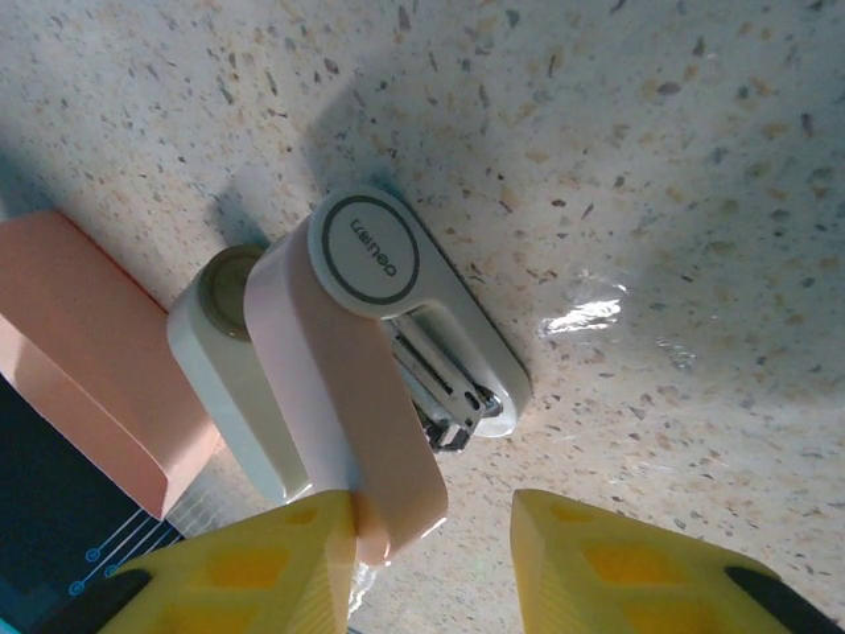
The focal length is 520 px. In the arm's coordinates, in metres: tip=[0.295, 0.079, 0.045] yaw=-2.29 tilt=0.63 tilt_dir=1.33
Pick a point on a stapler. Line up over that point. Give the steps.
Stapler: at (388, 369)
Going straight down, the gripper lands at: (432, 514)
Error right in the picture ≈ -0.016 m
Error up in the picture ≈ 0.019 m
Picture right, in the arm's axes = (cos(yaw), sin(yaw)) = (cos(-2.29), sin(-2.29)) = (-0.659, -0.752)
Picture up, in the arm's axes = (-sin(yaw), cos(yaw)) = (0.752, -0.659)
Move = error right × picture right + error up × picture up = -0.016 × (-0.659, -0.752) + 0.019 × (0.752, -0.659) = (0.025, 0.000) m
Target = tip + move = (0.295, 0.079) + (0.025, 0.000) = (0.320, 0.079) m
Distance to move = √(0.025² + 0.000²) = 0.025 m
Already lined up (within 0.02 m)? 0.025 ≥ 0.02, so no
